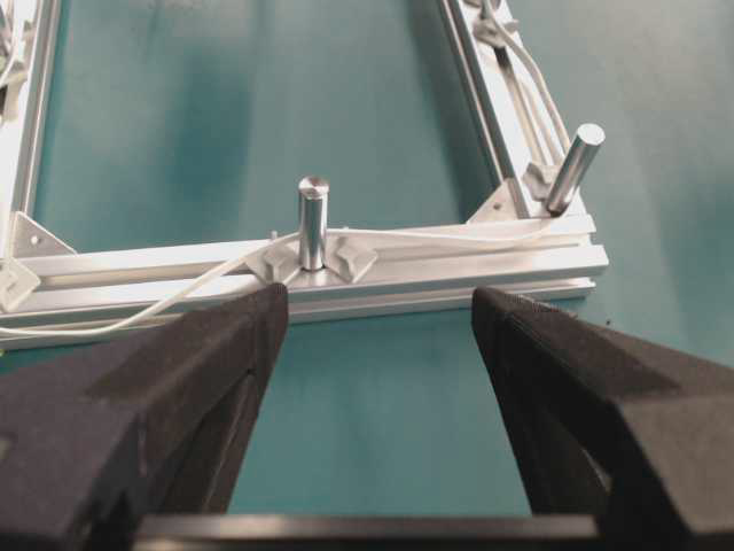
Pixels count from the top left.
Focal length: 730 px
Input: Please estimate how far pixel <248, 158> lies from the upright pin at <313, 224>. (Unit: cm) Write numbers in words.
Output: twelve centimetres
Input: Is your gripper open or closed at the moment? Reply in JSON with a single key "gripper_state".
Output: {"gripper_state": "open"}
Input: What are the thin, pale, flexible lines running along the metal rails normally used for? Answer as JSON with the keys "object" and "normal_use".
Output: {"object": "cable", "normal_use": "carrying electrical power or signals"}
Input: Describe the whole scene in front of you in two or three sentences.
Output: A frame of silvery metal rails lies on a blue-green surface, with shiny cylindrical metal pins standing on the near rail. Pale cables run along the rails, and angled brackets sit at the corners. Two dark fingers reach in from the lower left and lower right.
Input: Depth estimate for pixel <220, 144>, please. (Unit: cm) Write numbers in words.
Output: forty-one centimetres
